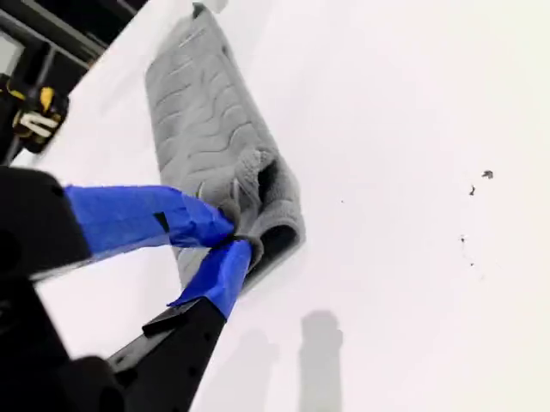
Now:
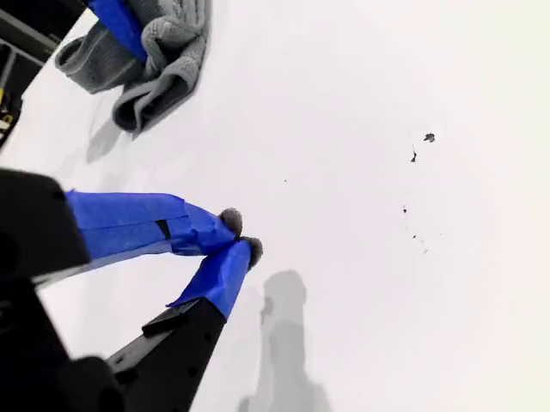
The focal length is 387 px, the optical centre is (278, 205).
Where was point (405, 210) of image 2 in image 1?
[462, 239]
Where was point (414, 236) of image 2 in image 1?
[472, 264]
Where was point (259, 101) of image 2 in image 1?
[313, 123]
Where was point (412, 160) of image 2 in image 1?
[470, 194]
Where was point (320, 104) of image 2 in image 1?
[376, 131]
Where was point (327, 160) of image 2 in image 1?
[384, 186]
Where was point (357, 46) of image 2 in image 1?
[415, 79]
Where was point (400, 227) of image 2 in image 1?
[457, 256]
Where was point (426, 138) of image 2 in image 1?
[484, 175]
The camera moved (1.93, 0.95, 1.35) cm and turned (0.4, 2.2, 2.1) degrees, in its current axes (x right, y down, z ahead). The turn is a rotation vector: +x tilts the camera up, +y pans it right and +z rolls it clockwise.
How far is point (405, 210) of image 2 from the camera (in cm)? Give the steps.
In image 1: (462, 239)
Lens distortion: small
Without the rotation = (462, 239) rotated by (-0.4, -2.2, -2.1) degrees = (445, 235)
Disparity in x = 445 - 405 = 40 px
Pixels from centre = 445 - 278 = 167 px
Depth = (focal length · move right - pixels from centre · move ahead) / disparity = (387 · 1.93 - 167 · 1.35) / 40 = (746.91 - 225.45) / 40 = 521.46 / 40 = 13.0 cm
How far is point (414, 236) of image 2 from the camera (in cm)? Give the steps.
In image 1: (472, 264)
Lens distortion: small
Without the rotation = (472, 264) rotated by (-0.4, -2.2, -2.1) degrees = (456, 259)
Disparity in x = 456 - 414 = 42 px
Pixels from centre = 456 - 278 = 178 px
Depth = (focal length · move right - pixels from centre · move ahead) / disparity = (387 · 1.93 - 178 · 1.35) / 42 = (746.91 - 240.3) / 42 = 506.61 / 42 = 12.1 cm
